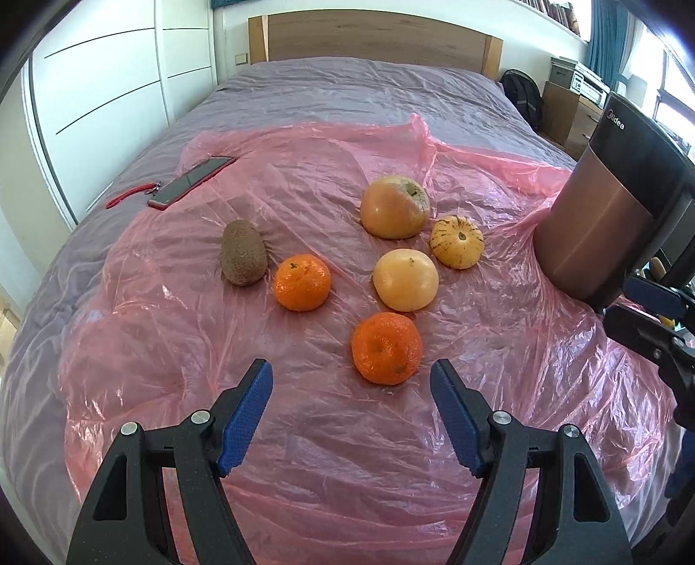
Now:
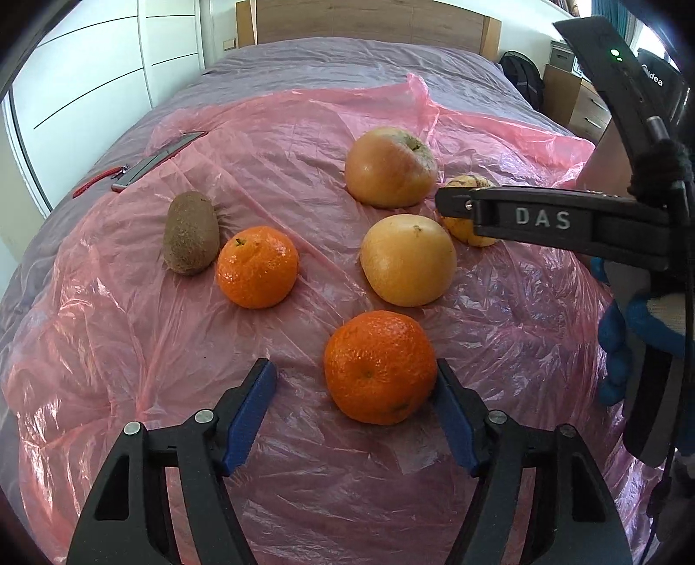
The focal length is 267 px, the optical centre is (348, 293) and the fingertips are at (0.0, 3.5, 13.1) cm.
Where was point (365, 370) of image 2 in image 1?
[379, 347]
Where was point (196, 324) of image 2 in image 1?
[258, 322]
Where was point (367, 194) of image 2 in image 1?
[377, 229]
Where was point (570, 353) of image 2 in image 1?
[525, 346]
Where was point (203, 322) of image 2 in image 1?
[263, 320]
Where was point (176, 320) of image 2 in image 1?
[239, 319]
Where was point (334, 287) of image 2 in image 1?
[355, 298]
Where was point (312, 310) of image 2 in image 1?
[341, 312]
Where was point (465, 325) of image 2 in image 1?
[443, 324]
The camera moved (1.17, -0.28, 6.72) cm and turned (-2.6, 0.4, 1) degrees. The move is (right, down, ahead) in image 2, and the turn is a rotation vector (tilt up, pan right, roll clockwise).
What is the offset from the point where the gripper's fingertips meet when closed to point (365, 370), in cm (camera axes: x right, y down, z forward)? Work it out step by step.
Match in image 1: (379, 347)
Lens distortion: small
Corrected for the turn = (379, 347) rotated by (2.6, -0.4, -1) degrees = (378, 334)
Shift in y = 334 - 370 = -36 px
Pixels from centre = 334 - 293 = 41 px
Depth = (focal length · move down - pixels from centre · move ahead) / shift = (267 · (-0.28) - 41 · 6.72) / (-36) = (-74.76 - 275.52) / (-36) = -350.28 / (-36) = 9.7 cm
Right of the camera = (x - centre x) · depth / focal length = (365 - 348) · 9.7 / 267 = 0.6 cm
Down from the camera = (y - centre y) · depth / focal length = (370 - 293) · 9.7 / 267 = 2.8 cm
Offset = (right, down, depth) - fingertips = (0.6, 2.8, 9.7) - (0.0, 3.5, 13.1) = (0.6, -0.7, -3.4) cm
Is that point where the fingertips would close? maybe
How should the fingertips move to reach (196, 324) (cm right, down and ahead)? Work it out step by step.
Match in image 1: (258, 322)
Lens distortion: too large to triangulate
Depth ≈ 12.7 cm
Right of the camera ≈ -8.2 cm
Down from the camera ≈ 1.7 cm
Offset = (right, down, depth) - fingertips = (-8.2, 1.7, 12.7) - (0.0, 3.5, 13.1) = (-8.2, -1.8, -0.4) cm
Is that point where the fingertips would close? no
